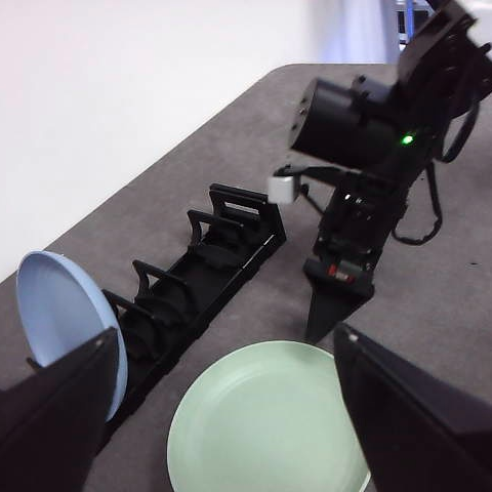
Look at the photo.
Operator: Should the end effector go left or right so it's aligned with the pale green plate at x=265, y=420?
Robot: right
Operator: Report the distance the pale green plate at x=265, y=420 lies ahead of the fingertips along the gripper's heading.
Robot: 26.3 cm
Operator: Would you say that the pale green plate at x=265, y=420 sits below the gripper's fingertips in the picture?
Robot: yes
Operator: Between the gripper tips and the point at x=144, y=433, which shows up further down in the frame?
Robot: the point at x=144, y=433
